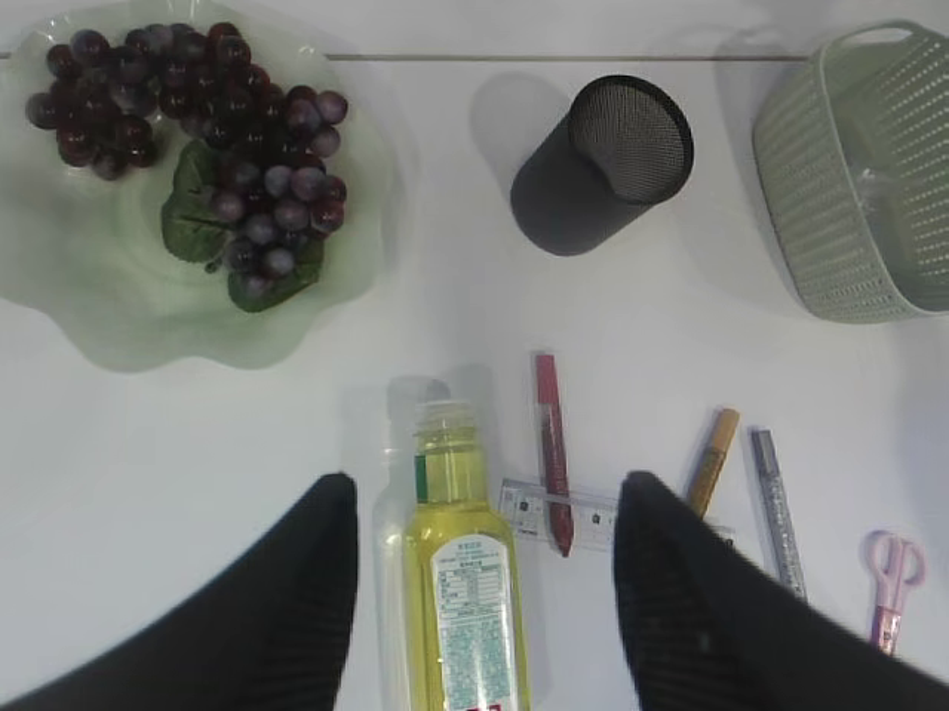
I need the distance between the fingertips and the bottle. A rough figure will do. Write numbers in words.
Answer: Two hundred eighty-seven millimetres
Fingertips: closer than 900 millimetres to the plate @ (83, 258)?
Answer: Yes
